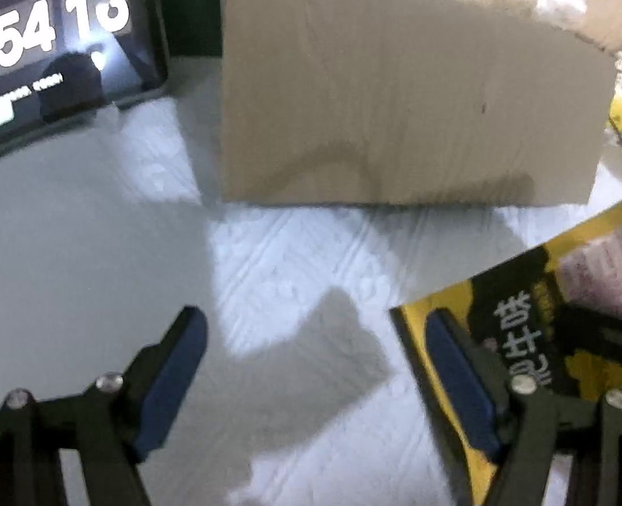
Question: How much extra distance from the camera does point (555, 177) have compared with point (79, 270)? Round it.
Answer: It's 4 centimeters deeper.

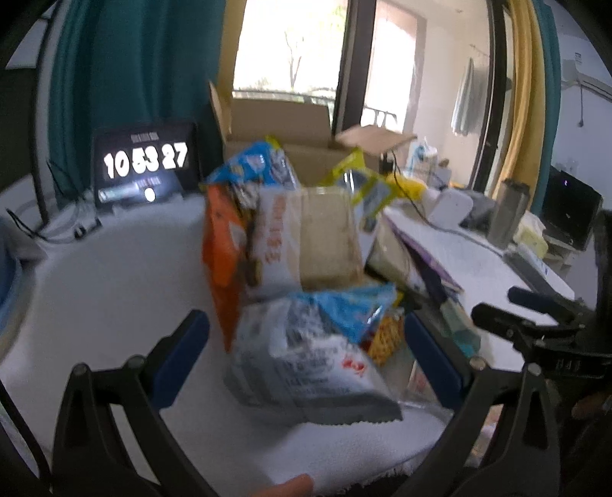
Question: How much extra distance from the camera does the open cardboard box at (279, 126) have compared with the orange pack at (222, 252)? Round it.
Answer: It's 38 centimeters deeper.

